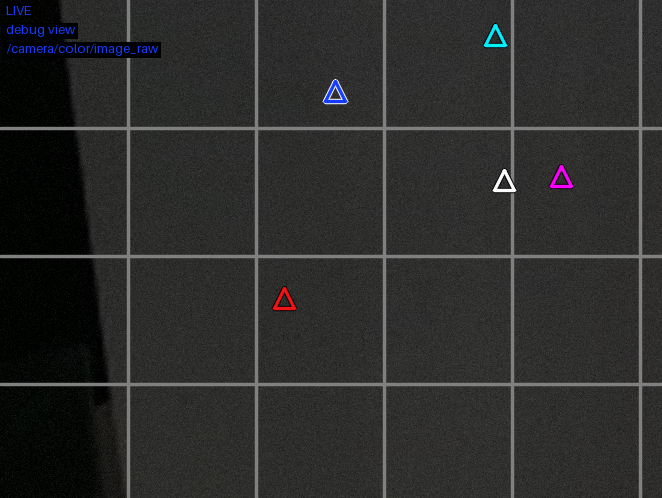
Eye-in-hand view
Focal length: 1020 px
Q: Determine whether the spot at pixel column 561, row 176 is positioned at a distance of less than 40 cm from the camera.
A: yes
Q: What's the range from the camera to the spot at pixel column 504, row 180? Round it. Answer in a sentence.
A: The range from the camera to the spot at pixel column 504, row 180 is 26 cm.
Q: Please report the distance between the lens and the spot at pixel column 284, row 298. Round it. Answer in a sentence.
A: Measured from the camera, the spot at pixel column 284, row 298 is 27 cm away.
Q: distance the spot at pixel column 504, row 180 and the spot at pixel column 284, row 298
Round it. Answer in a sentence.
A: The actual distance between the spot at pixel column 504, row 180 and the spot at pixel column 284, row 298 is close to 7 cm.
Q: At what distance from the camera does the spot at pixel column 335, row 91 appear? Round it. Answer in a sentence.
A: In camera coordinates, the spot at pixel column 335, row 91 has a depth of 27 cm.
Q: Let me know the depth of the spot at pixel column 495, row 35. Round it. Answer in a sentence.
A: The depth of the spot at pixel column 495, row 35 is 26 cm.
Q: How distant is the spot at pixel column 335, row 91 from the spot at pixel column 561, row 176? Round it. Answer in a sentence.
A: Between the spot at pixel column 561, row 176 and the spot at pixel column 335, row 91, the distance is 6 cm.
